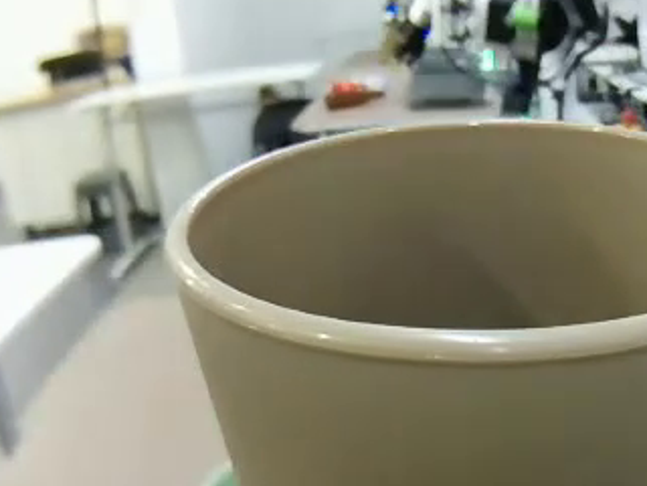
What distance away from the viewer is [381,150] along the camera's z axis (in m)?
0.12

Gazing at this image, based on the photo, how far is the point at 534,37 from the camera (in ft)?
2.15

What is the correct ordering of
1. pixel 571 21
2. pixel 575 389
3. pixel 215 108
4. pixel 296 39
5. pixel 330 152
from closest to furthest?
pixel 575 389 → pixel 330 152 → pixel 571 21 → pixel 215 108 → pixel 296 39

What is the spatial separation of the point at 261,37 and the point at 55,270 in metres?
3.93

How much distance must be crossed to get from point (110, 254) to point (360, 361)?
3888 millimetres

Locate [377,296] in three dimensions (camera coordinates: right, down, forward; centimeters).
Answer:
(0.9, 0.9, 12.8)

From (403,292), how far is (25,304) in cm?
98.5

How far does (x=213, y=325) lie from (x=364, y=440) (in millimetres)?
19

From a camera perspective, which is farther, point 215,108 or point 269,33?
point 269,33

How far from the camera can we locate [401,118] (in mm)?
1933

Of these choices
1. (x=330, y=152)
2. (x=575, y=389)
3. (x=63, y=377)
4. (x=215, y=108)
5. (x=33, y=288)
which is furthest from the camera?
(x=215, y=108)

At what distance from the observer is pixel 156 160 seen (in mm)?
3873

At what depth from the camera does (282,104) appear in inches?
132.16

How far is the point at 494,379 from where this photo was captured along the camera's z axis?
5.8 centimetres

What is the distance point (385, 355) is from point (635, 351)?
0.02m

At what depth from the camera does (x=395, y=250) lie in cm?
12.7

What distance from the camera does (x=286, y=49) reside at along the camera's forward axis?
4816 mm

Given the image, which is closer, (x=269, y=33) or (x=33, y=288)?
(x=33, y=288)

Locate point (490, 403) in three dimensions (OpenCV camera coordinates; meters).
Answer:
(0.014, 0.013, 0.059)

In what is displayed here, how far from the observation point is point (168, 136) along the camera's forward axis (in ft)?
12.47

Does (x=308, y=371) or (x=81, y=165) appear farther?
(x=81, y=165)

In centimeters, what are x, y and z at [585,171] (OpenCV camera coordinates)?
(4.3, -1.3, 11.7)

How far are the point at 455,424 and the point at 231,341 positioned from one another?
2.3cm
